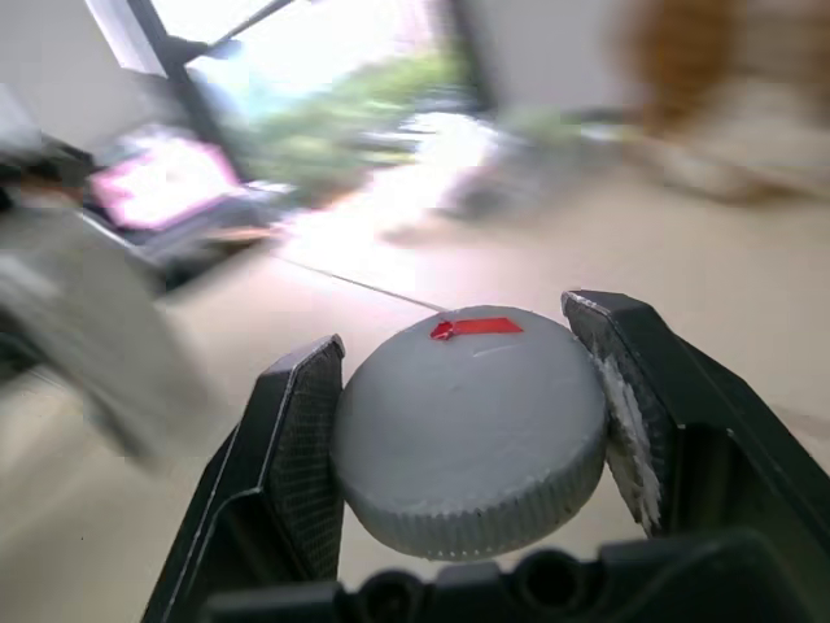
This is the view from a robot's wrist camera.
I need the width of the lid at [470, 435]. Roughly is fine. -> 4 centimetres.
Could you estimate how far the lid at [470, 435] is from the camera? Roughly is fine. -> 8 centimetres.
